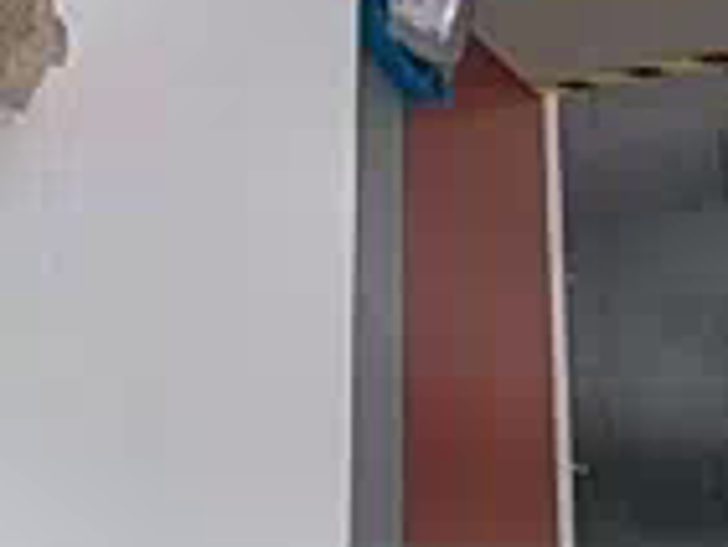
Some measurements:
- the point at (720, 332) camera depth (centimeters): 483.2
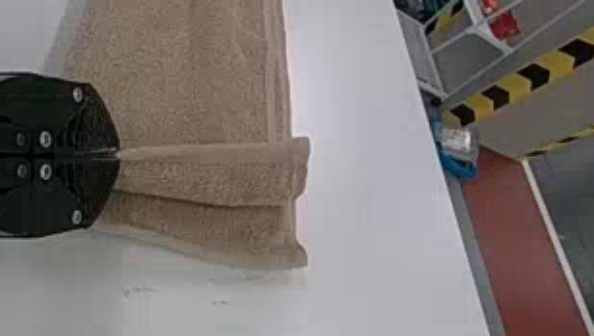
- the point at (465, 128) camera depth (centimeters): 234.7
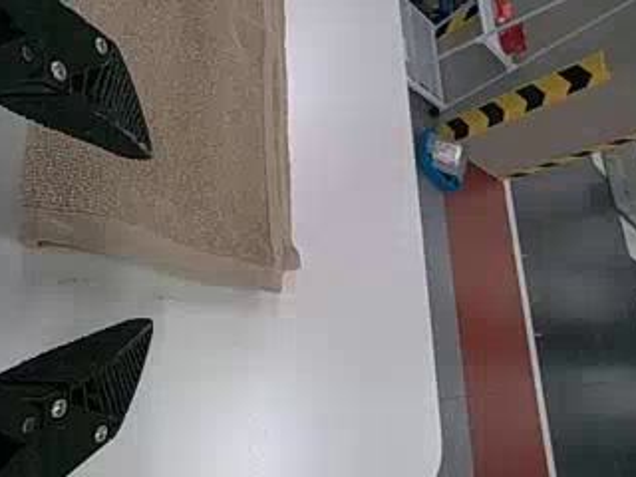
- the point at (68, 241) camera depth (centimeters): 20.9
